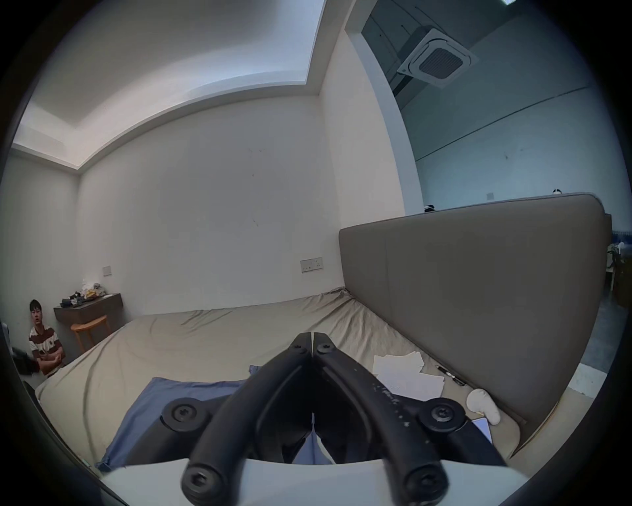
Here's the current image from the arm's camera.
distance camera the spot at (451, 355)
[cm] 41.1 cm
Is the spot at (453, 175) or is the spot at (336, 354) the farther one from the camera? The spot at (453, 175)
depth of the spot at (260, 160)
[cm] 136.5 cm
